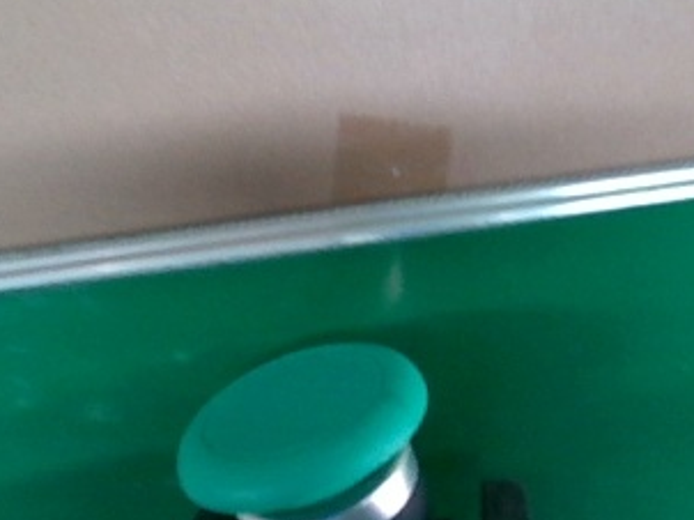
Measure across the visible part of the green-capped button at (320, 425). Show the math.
True size ≈ 3.9 cm
Endpoints: (178, 461), (425, 399)
Apparent size = √((425 − 178)² + (461 − 399)²) = 255 px
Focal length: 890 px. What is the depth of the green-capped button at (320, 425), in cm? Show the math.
Distance = focal length × true size / apparent size = 890 × 3.9 / 255 = 13.6 cm
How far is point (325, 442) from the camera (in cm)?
13.0
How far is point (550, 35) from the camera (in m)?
0.224
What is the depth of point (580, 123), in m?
0.229
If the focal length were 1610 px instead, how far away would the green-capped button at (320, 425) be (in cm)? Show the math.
Distance = focal length × true size / apparent size = 1610 × 3.9 / 255 = 24.6 cm
